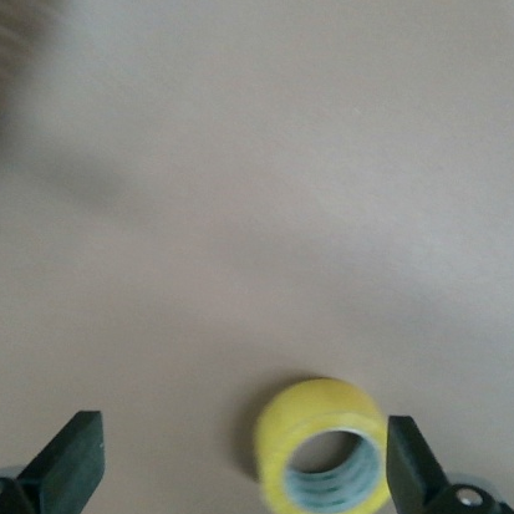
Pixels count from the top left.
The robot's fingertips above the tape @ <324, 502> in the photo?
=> yes
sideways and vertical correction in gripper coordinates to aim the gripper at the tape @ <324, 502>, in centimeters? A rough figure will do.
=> right 5, then down 15
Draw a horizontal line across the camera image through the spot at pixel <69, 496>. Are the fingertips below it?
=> no
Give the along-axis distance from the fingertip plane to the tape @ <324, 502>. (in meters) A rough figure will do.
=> 0.21
